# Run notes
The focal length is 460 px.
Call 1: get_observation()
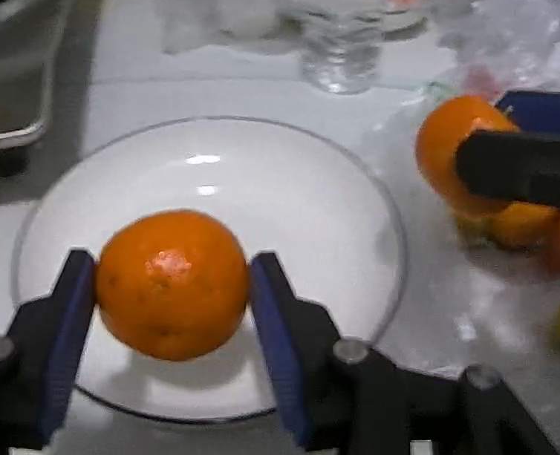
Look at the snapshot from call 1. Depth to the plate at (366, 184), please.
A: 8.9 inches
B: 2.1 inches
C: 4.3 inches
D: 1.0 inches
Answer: A
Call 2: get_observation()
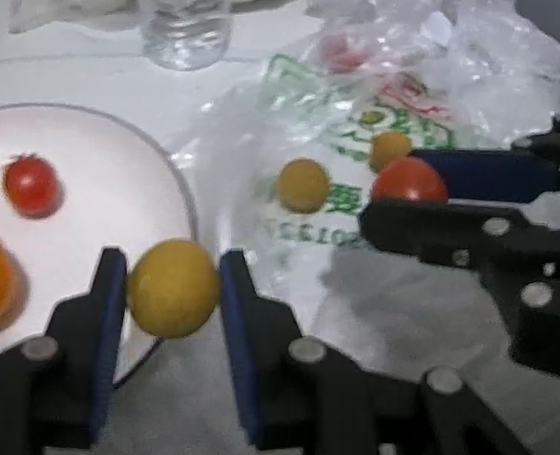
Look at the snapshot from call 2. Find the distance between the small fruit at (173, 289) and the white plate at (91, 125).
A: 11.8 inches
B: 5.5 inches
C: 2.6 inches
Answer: B
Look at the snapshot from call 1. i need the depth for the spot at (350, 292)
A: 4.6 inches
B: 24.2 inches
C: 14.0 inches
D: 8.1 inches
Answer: D
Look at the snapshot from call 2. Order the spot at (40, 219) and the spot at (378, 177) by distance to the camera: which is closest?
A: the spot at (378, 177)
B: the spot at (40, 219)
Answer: A
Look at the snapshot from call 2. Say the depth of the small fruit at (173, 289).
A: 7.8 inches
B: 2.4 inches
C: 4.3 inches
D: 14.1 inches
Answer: C
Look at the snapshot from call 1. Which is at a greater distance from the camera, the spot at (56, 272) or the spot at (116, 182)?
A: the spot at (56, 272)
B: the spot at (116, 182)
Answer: B
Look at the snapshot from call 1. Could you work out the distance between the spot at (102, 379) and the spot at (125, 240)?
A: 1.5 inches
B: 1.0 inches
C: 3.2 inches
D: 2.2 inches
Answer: C
